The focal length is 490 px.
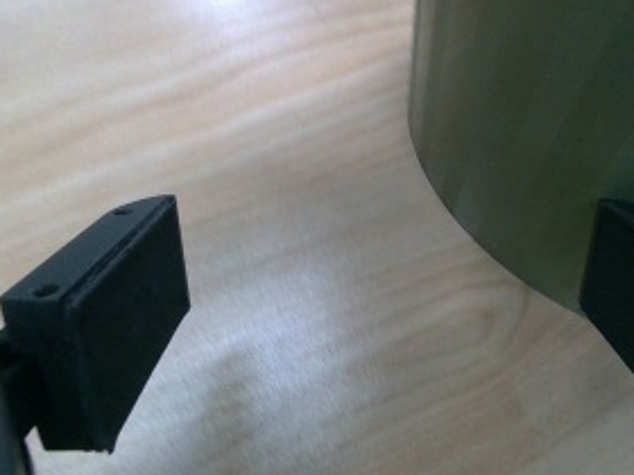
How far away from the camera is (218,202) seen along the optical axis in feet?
0.491

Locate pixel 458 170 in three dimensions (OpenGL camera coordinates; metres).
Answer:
(0.039, 0.018, -0.131)

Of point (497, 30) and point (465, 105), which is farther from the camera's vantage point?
point (465, 105)

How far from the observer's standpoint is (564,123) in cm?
9.0

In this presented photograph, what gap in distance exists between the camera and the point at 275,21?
0.632 ft

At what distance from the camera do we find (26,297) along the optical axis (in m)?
0.068

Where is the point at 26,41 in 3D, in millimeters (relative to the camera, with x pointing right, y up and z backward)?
(-106, 72, -188)

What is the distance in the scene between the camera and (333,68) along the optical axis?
0.585ft

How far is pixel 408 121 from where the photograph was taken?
163 mm

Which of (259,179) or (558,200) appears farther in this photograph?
(259,179)

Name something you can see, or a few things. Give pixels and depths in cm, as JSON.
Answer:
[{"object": "bin wall", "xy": [626, 102], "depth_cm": 8.2}]

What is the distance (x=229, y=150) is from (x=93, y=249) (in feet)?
0.279

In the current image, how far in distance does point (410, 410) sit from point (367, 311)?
2.8 cm

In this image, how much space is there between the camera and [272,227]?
0.474ft

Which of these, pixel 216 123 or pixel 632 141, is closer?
pixel 632 141

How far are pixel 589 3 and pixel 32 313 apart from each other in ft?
0.312

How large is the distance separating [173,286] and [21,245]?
0.072m

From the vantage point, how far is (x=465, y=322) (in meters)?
0.128
